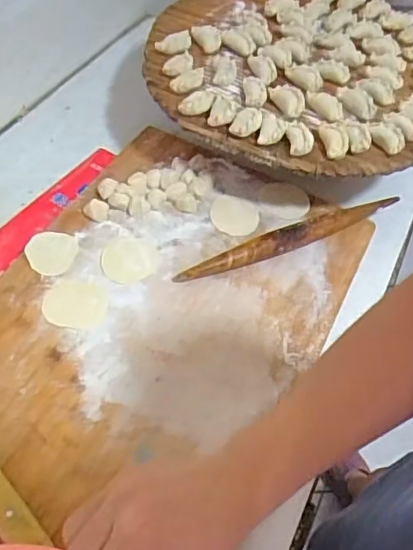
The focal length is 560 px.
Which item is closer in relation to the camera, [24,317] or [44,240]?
[24,317]

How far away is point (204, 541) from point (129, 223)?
486 millimetres

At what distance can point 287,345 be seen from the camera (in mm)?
644

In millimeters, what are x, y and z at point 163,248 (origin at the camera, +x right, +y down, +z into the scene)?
(-56, -34, 719)

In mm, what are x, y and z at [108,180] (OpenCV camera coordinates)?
(-134, -129, 753)

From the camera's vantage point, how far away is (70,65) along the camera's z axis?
1342 millimetres

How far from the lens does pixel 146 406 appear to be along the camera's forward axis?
0.58 metres

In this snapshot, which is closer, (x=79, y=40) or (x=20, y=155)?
(x=20, y=155)

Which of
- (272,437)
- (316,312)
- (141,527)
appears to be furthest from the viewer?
(316,312)

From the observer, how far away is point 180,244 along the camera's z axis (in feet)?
2.38

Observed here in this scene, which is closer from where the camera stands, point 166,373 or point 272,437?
point 272,437

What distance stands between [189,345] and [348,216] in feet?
0.96

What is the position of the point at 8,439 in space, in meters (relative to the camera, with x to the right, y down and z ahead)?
(-0.193, 0.160, 0.542)

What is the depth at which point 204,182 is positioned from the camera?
781 millimetres

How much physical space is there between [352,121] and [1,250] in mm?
484

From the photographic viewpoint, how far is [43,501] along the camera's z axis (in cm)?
51.4

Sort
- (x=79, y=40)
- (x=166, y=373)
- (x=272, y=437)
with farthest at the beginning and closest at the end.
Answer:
(x=79, y=40)
(x=166, y=373)
(x=272, y=437)

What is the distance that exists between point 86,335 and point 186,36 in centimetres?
47.7

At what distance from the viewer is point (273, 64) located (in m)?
0.79

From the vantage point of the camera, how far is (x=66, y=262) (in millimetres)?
682

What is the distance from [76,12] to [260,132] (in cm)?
70.9

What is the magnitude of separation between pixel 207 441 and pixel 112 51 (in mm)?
732

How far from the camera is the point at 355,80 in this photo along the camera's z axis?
30.94 inches
